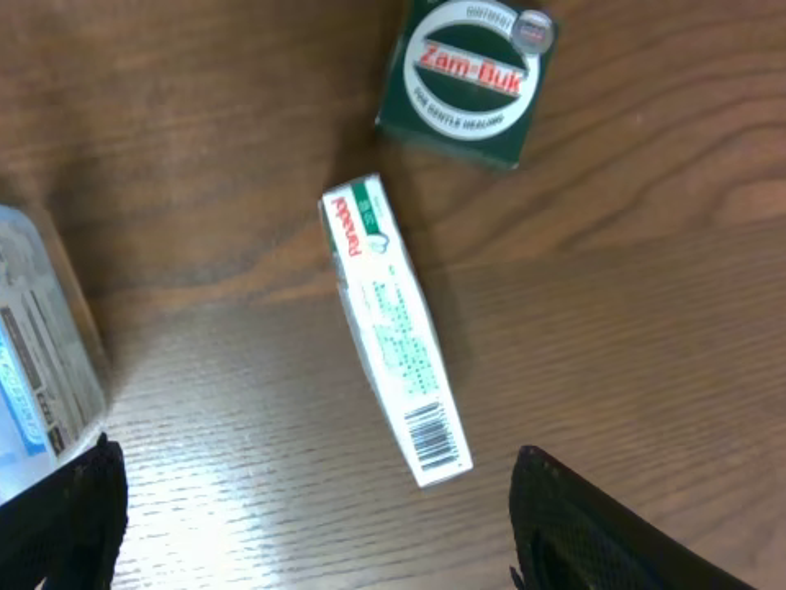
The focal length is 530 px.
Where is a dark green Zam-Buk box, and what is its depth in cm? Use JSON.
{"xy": [474, 51], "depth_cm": 21.5}
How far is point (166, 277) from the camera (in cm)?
24.6
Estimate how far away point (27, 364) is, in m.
0.186
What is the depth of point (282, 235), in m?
0.246
